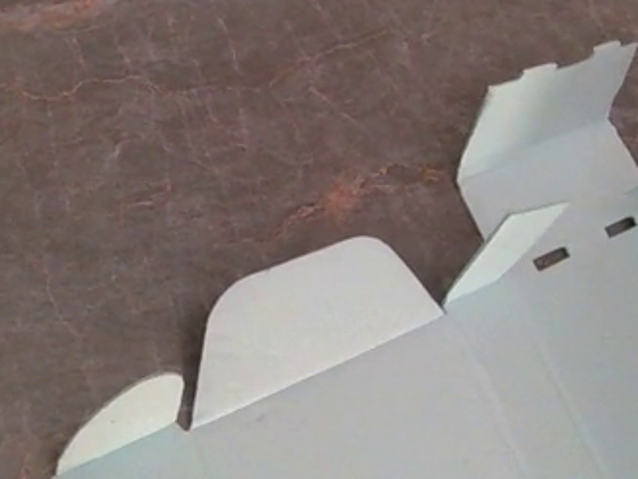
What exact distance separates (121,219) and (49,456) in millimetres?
74

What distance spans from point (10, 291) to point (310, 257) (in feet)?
0.303

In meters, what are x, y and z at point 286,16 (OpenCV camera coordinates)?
(-0.013, -0.087, 0.297)

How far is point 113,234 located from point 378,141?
0.112 meters

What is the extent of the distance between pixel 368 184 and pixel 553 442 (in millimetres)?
114

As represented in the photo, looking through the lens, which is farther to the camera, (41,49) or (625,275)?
(625,275)

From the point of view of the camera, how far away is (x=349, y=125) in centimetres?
29.2

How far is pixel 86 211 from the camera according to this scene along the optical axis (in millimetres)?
233

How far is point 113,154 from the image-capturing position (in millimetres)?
244

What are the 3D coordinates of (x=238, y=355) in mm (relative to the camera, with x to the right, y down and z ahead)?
(-25, 36, 236)

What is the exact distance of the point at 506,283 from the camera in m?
0.297

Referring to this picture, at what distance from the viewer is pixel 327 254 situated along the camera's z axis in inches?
9.89

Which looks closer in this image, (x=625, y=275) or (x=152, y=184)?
(x=152, y=184)

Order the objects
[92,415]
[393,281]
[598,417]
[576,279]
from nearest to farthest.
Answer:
[92,415], [393,281], [598,417], [576,279]

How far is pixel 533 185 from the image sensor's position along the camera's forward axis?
0.323 meters

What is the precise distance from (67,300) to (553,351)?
180 mm

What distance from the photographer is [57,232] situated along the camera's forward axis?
0.744 feet

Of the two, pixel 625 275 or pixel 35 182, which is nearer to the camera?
pixel 35 182

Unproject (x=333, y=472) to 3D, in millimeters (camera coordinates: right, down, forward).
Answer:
(4, 72, 239)

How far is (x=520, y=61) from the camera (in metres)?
0.350

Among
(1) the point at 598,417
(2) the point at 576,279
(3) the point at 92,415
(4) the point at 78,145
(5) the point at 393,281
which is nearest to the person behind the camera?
(3) the point at 92,415

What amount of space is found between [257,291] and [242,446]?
0.048 m

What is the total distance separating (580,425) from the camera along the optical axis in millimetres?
288
